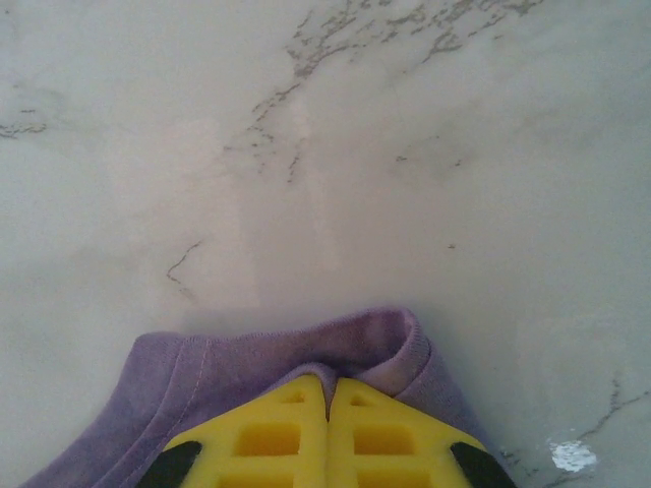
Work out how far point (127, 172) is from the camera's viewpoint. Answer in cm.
Its depth is about 10.1 cm.

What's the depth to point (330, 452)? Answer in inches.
I'd estimate 2.4 in.

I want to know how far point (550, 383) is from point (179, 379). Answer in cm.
Around 9.0 cm.

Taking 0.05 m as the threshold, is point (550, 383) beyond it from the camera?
Yep.

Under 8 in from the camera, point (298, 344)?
Yep.

